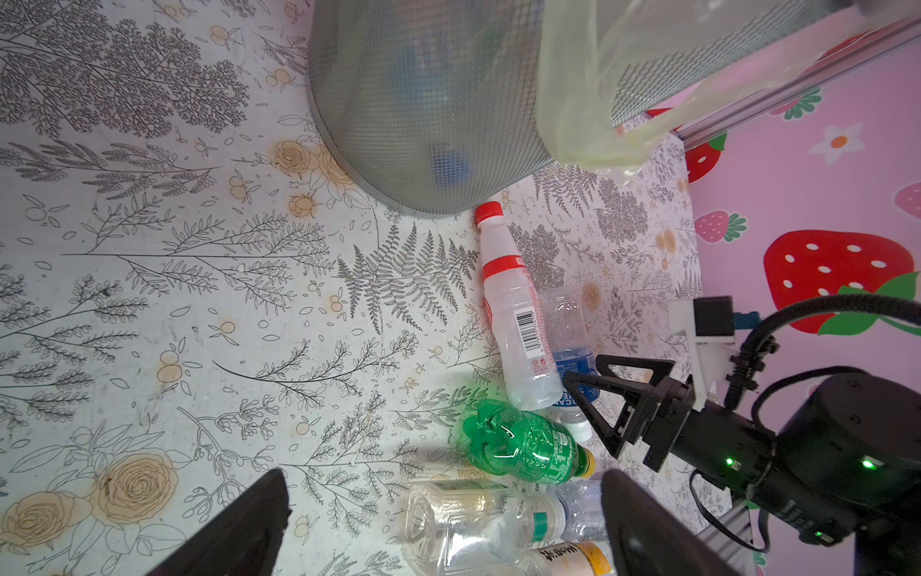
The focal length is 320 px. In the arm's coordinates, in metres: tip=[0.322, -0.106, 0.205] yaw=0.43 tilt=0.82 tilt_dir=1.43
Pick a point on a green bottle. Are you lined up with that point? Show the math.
Green bottle: at (519, 445)
Where the gripper would land, going straight down: (320, 416)
Error right in the image: about 0.163 m
Error up in the image: about -0.029 m
Image right, in the arm's axes = (cos(yaw), sin(yaw)) = (cos(0.43), sin(0.43)) = (0.909, 0.417)
Image up, in the arm's axes = (-sin(yaw), cos(yaw)) = (-0.417, 0.909)
Move = error right * image right + error up * image up = 0.163 * (0.909, 0.417) + (-0.029) * (-0.417, 0.909) = (0.160, 0.042) m
Goal = tip + move = (0.322, -0.106) + (0.160, 0.042) = (0.482, -0.064) m
Distance to move = sqrt(0.160^2 + 0.042^2) = 0.165 m
Lined up (within 0.02 m)? 0.165 >= 0.02, so no
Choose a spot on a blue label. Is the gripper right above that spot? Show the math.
Blue label: at (580, 365)
Where the gripper would land, going straight down: (320, 416)
Error right in the image: about 0.250 m
Error up in the image: about 0.039 m
Image right, in the arm's axes = (cos(yaw), sin(yaw)) = (cos(0.43), sin(0.43)) = (0.909, 0.417)
Image up, in the arm's axes = (-sin(yaw), cos(yaw)) = (-0.417, 0.909)
Move = error right * image right + error up * image up = 0.250 * (0.909, 0.417) + 0.039 * (-0.417, 0.909) = (0.211, 0.140) m
Goal = tip + move = (0.322, -0.106) + (0.211, 0.140) = (0.533, 0.034) m
Distance to move = sqrt(0.211^2 + 0.140^2) = 0.253 m
Lined up (within 0.02 m)? 0.253 >= 0.02, so no
